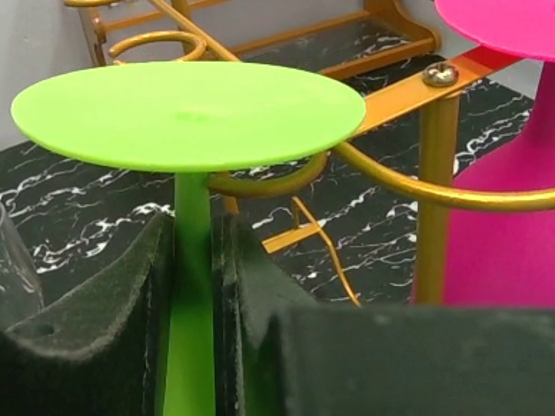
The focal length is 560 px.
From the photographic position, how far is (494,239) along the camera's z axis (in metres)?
0.216

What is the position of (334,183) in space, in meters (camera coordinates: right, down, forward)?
(0.062, -0.028, 0.641)

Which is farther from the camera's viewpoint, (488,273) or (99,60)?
(99,60)

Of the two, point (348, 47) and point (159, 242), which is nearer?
point (159, 242)

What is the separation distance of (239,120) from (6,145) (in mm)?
804

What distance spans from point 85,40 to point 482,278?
72.0 centimetres

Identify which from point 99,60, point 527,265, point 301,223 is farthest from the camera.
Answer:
point 99,60

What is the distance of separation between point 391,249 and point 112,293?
1.612 ft

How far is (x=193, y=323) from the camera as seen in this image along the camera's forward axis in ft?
0.409

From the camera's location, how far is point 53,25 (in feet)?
2.464

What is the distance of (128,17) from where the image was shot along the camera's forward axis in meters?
0.723

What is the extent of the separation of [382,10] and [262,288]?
2.998 ft

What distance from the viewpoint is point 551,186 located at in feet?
0.657

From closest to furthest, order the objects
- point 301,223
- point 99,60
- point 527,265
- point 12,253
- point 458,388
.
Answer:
point 458,388
point 527,265
point 12,253
point 301,223
point 99,60

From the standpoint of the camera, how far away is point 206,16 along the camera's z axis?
81.0cm

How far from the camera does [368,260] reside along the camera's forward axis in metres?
0.551

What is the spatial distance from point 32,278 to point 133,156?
29.1cm

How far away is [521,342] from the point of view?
1.39 inches

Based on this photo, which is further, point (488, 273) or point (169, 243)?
point (488, 273)

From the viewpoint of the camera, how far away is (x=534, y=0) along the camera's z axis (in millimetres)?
166

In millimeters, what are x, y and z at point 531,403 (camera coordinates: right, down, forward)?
(14, 11, 33)

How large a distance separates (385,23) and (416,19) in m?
0.060

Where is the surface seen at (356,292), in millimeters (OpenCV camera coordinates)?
(71, 75, 524)
